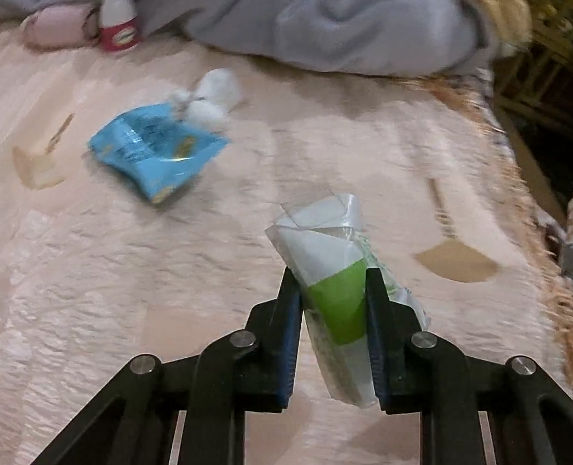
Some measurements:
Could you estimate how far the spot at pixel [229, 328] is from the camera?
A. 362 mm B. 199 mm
B
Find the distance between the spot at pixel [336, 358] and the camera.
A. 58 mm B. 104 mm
B
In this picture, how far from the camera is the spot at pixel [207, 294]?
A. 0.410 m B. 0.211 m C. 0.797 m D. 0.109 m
B
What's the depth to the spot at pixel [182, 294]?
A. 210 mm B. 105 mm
A
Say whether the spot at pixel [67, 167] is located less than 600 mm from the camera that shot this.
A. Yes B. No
A
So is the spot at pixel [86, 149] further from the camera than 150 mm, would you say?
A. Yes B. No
A
